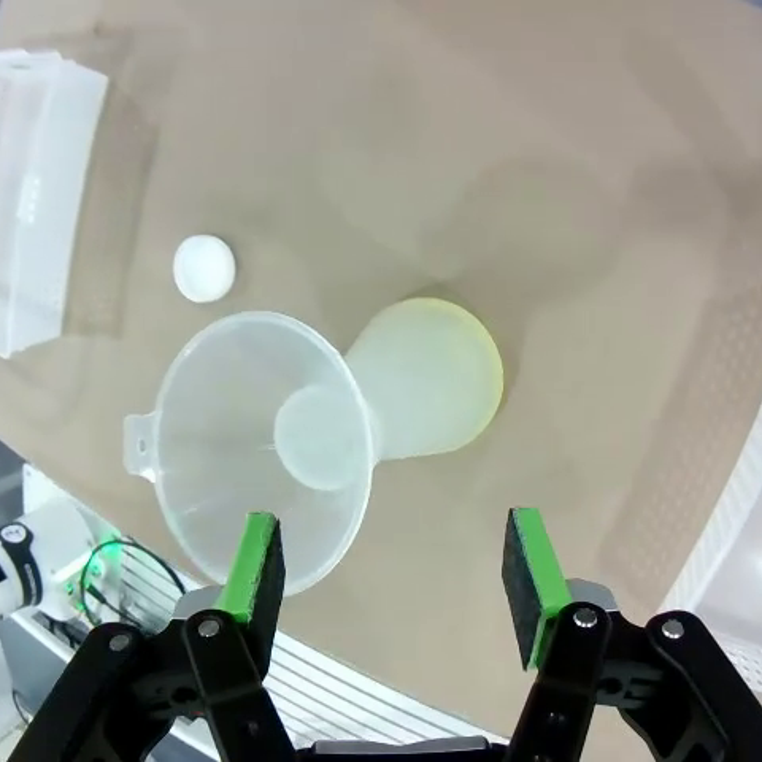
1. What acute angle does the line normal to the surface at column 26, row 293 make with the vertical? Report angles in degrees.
roughly 83 degrees
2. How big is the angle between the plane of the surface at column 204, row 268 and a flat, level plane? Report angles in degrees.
roughly 1 degree
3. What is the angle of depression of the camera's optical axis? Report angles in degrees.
roughly 67 degrees
